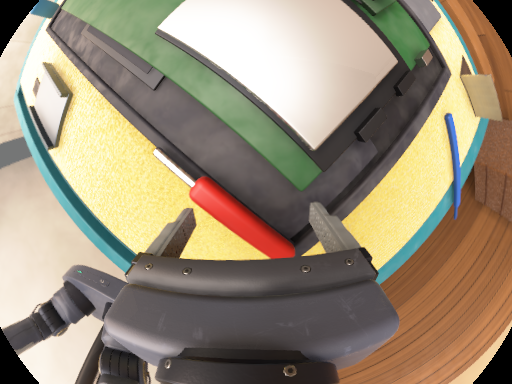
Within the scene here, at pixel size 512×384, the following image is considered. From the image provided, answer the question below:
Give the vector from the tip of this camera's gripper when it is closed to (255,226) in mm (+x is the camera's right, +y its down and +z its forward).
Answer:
(4, 11, 0)

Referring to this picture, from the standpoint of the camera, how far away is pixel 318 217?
13.4cm

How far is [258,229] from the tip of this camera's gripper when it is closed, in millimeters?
15

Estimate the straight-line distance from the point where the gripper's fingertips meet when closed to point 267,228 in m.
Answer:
0.023

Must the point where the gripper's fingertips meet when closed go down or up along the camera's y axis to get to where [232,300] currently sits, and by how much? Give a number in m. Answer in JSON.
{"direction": "down", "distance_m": 0.016}

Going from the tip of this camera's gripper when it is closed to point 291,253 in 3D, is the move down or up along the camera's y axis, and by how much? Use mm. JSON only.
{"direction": "down", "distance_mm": 44}

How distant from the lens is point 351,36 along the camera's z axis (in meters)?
0.098

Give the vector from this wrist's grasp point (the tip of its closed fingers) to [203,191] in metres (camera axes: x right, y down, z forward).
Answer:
(-0.042, -0.022, -0.014)

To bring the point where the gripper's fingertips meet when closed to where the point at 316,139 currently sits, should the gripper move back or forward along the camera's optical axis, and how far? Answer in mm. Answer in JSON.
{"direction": "back", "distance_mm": 25}

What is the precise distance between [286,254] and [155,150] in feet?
0.547

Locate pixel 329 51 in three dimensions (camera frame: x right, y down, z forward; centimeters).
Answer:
(6.4, -12.2, 10.7)

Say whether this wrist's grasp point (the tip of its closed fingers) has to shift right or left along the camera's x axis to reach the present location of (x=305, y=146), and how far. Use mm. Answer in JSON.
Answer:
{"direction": "right", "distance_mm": 49}

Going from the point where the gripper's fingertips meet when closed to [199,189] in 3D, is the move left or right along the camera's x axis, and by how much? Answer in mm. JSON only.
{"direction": "left", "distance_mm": 46}

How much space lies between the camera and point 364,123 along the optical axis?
0.438 feet

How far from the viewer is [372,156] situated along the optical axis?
0.165 meters

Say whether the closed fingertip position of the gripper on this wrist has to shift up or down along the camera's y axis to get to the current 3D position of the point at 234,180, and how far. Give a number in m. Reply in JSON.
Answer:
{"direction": "up", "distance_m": 0.033}

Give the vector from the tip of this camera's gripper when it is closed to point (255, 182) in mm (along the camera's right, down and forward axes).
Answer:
(4, -31, 14)

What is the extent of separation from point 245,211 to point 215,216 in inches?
1.12

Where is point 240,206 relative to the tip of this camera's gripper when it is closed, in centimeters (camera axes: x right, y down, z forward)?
(-1.0, -0.8, 0.1)

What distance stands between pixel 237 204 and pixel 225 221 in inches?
0.77
